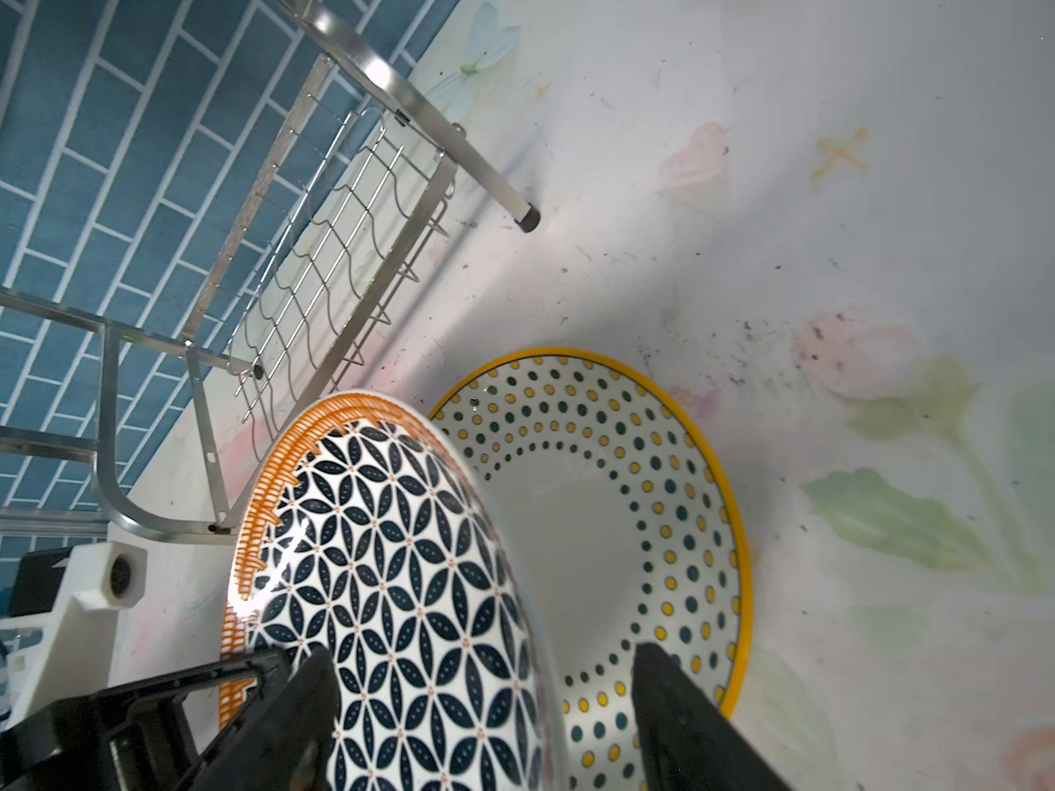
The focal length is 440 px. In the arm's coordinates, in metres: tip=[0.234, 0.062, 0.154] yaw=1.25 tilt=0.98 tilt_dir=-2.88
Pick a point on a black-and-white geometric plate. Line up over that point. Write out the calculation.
Black-and-white geometric plate: pixel (398, 581)
Going straight down, the gripper lands at: (678, 610)
Error right in the picture: about -0.098 m
Error up in the picture: about 0.011 m
Picture right, in the arm's axes = (cos(yaw), sin(yaw)) = (cos(1.25), sin(1.25)) = (0.315, 0.949)
Picture up, in the arm's axes = (-sin(yaw), cos(yaw)) = (-0.949, 0.315)
Move = error right * picture right + error up * picture up = -0.098 * (0.315, 0.949) + 0.011 * (-0.949, 0.315) = (-0.041, -0.090) m
Goal = tip + move = (0.234, 0.062) + (-0.041, -0.090) = (0.193, -0.028) m
Length of the move = sqrt((-0.041)^2 + (-0.090)^2) = 0.099 m
Lined up before the move (within 0.02 m)? 0.099 >= 0.02, so no
